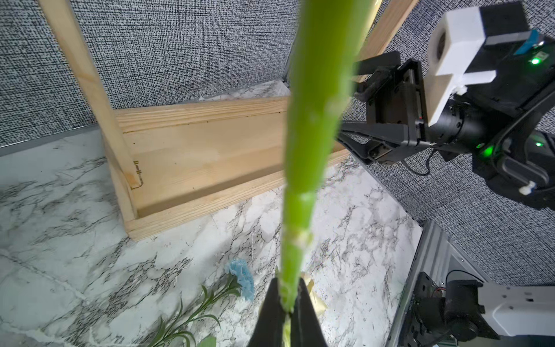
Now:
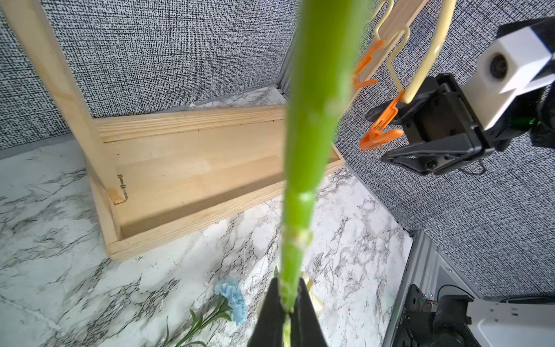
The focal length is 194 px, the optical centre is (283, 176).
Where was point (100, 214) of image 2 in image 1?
[119, 196]
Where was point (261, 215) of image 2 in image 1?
[269, 201]
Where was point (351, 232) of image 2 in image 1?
[358, 220]
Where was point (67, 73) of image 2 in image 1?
[91, 60]
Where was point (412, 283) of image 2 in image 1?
[421, 270]
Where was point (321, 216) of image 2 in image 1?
[328, 204]
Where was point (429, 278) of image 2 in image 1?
[440, 266]
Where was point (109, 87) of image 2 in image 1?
[124, 81]
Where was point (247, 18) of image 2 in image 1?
[252, 11]
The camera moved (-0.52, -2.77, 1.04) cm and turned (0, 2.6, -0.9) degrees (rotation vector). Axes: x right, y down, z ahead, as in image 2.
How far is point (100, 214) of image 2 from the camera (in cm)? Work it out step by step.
Match in image 1: (119, 196)
Lens distortion: small
With the camera's turn undone = (119, 196) rotated by (0, -2.6, 0.9) degrees = (103, 194)
Parallax in y = 194 - 214 = -20 px
Pixels from centre = 194 - 176 = 18 px
Depth = (focal length · move down - pixels from centre · move ahead) / parallax = (194 · (-2.77) - 18 · 1.04) / (-20) = (-537.38 - 18.72) / (-20) = -556.1 / (-20) = 27.8 cm
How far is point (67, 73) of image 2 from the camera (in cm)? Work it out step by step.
Match in image 1: (91, 60)
Lens distortion: small, but non-square pixels can throw off triangulation
Depth by eye ≈ 17.3 cm
